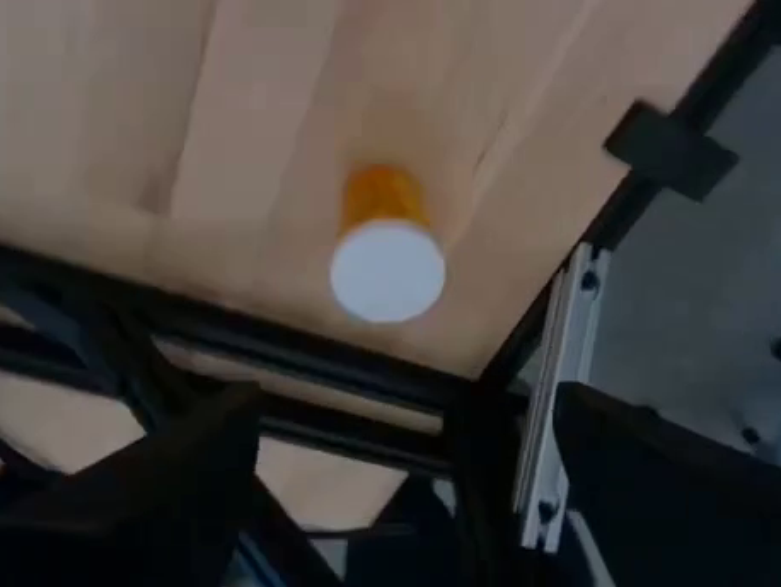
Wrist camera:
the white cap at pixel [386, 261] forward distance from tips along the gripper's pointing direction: 4 in
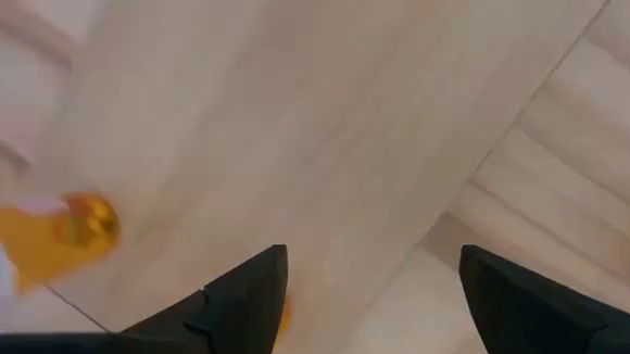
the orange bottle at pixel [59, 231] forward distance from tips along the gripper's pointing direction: 2 in
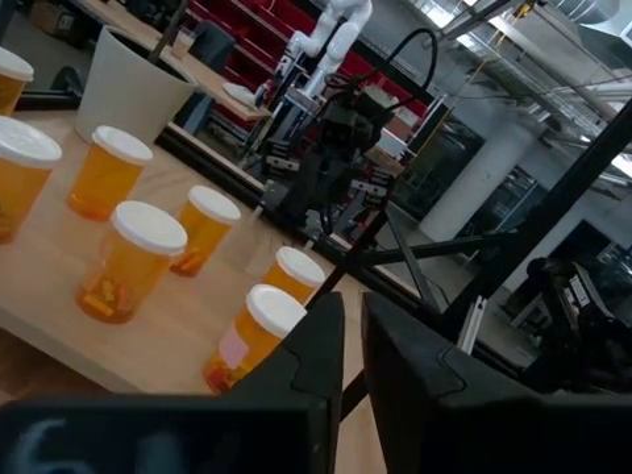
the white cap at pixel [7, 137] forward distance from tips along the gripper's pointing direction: 6 in
